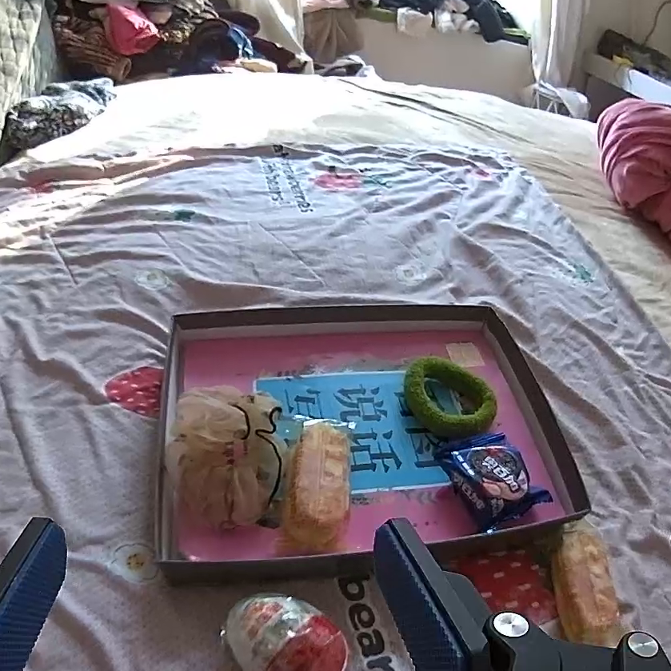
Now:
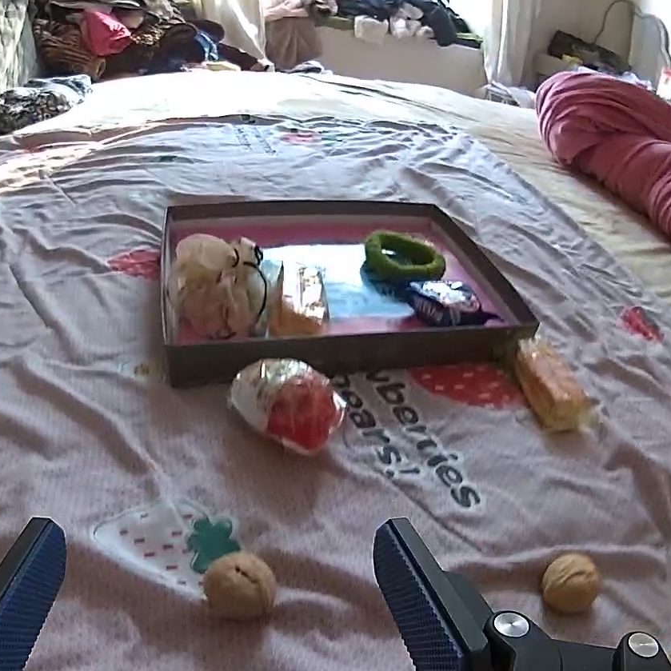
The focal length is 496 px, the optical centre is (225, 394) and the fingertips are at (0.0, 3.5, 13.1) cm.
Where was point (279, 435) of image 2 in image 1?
out of view
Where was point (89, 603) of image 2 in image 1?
out of view
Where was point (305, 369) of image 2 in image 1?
[309, 623]
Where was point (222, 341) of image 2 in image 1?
[224, 549]
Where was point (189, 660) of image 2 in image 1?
out of view
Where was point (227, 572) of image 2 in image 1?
out of view
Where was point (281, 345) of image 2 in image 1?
[289, 564]
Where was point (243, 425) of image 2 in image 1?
[237, 667]
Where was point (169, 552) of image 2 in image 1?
out of view
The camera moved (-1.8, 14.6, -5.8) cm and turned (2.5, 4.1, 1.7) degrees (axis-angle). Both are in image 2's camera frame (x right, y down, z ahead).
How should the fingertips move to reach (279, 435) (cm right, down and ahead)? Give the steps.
In image 1: out of view, so can't triangulate
Estimated depth ≈ 28.3 cm
Right of the camera = (x − centre x) × depth ÷ focal length = (279 − 225) × 28.3 ÷ 496 = 3.1 cm
Down from the camera = (y − centre y) × depth ÷ focal length = (435 − 394) × 28.3 ÷ 496 = 2.3 cm
Offset = (right, down, depth) − fingertips = (3.1, 2.3, 28.3) − (0.0, 3.5, 13.1) = (3.1, -1.2, 15.2) cm
Would the fingertips close on that exact spot? no
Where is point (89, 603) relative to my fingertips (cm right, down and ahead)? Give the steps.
In image 1: out of view, so can't triangulate
Estimated depth ≈ 22.6 cm
Right of the camera ≈ -6.8 cm
Down from the camera ≈ 10.5 cm
Offset = (right, down, depth) − fingertips = (-6.8, 10.5, 22.6) − (0.0, 3.5, 13.1) = (-6.8, 7.0, 9.5) cm
Would the fingertips close on that exact spot? no
